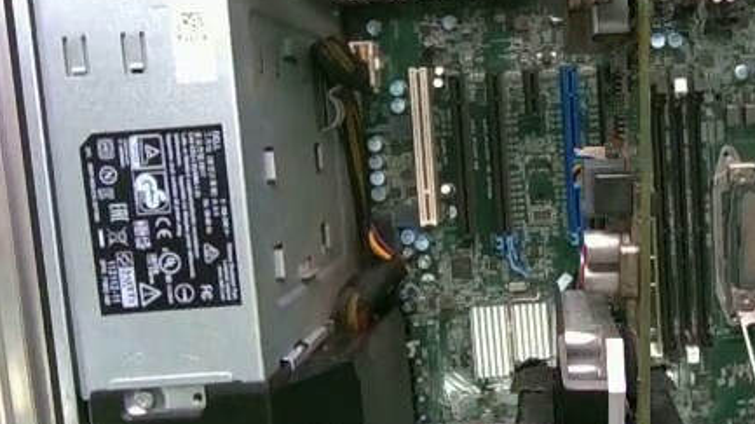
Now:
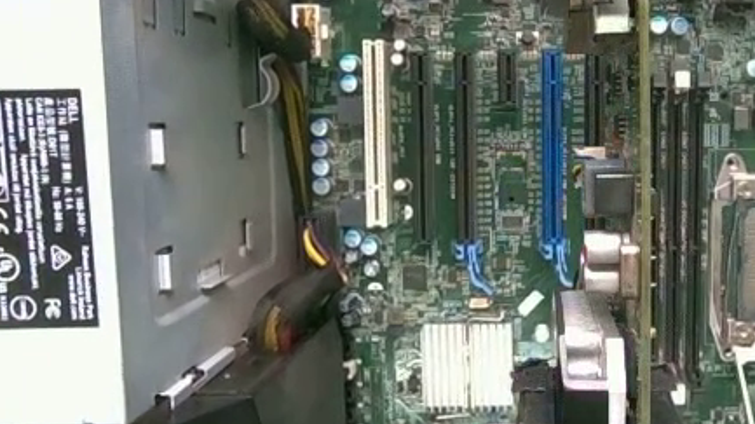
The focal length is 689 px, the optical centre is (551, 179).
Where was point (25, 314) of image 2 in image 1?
[186, 298]
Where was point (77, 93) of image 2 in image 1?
[219, 127]
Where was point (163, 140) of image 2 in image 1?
[273, 160]
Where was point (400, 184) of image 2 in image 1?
[445, 188]
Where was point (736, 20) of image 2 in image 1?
[724, 32]
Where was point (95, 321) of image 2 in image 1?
[238, 301]
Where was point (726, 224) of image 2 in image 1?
[725, 207]
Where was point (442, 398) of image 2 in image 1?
[490, 370]
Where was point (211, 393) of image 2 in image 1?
[319, 359]
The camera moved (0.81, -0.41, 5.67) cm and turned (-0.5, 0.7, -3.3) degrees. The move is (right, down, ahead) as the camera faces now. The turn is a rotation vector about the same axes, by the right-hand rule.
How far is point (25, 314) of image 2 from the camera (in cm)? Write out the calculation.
Same point in image 1: (186, 298)
Lens distortion: too large to triangulate
Depth ≈ 18.4 cm
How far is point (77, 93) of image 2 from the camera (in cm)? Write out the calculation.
Same point in image 1: (219, 127)
Lens distortion: small
Corrected for the turn = (219, 127) rotated by (0.5, -0.7, 3.3) degrees = (212, 101)
Shift in x = 212 - 77 = 135 px
Pixels from centre = 212 - 551 = -339 px
Depth = (focal length · move right - pixels from centre · move ahead) / shift = (689 · 0.81 - (-339) · 5.67) / 135 = (558.09 - (-1922.13)) / 135 = 2480.22 / 135 = 18.4 cm
